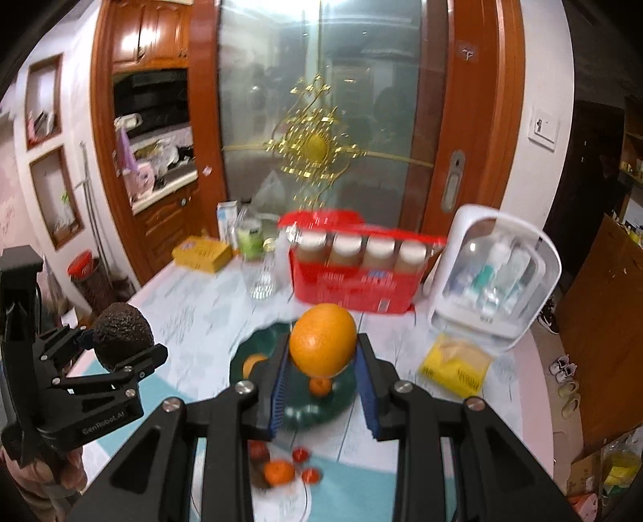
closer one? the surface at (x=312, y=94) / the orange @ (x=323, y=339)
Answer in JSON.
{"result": "orange @ (x=323, y=339)"}

